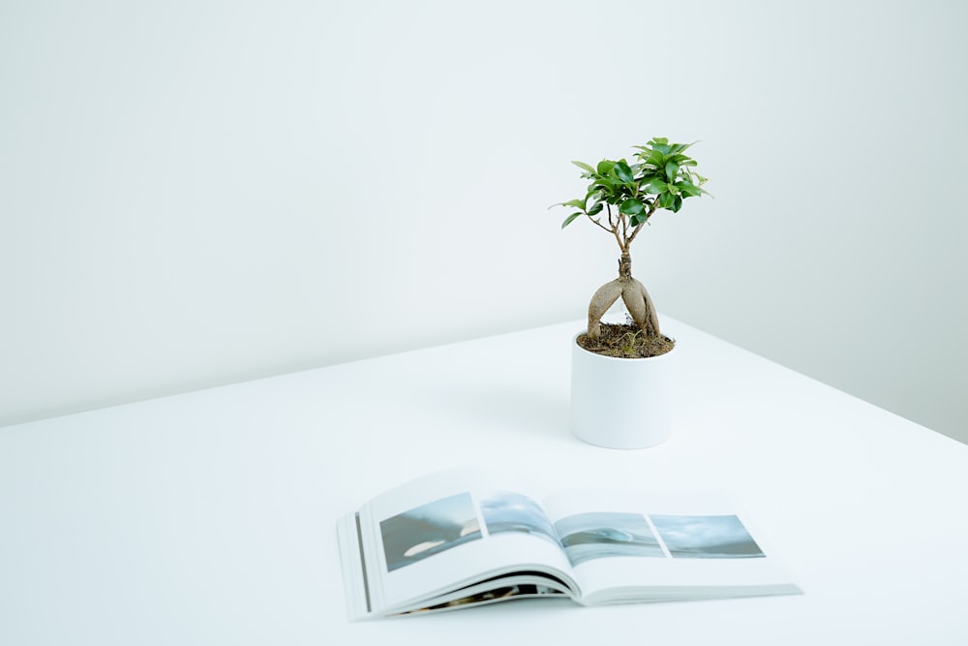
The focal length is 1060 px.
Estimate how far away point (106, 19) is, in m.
1.266
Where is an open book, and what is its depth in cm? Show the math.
Pixel: (546, 548)
Edges: (341, 544), (774, 560)
Span in pixels = sqrt((774 - 341)**2 + (560 - 544)**2) = 433 px
Physical span ~ 41.7 cm
Depth = focal length * physical span / span in pixels = 1060 * 41.7 / 433 = 102.1 cm
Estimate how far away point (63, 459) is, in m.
1.246
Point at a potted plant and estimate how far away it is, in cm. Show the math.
Pixel: (636, 343)
Edges: (616, 447), (648, 142)
Span in pixels = sqrt((648 - 616)**2 + (447 - 142)**2) = 307 px
Physical span ~ 35.8 cm
Depth = focal length * physical span / span in pixels = 1060 * 35.8 / 307 = 123.6 cm
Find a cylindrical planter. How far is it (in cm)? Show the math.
Pixel: (620, 398)
Edges: (571, 386), (670, 411)
Span in pixels = sqrt((670 - 571)**2 + (411 - 386)**2) = 102 px
Physical span ~ 11.9 cm
Depth = focal length * physical span / span in pixels = 1060 * 11.9 / 102 = 123.7 cm
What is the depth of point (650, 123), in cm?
164.9
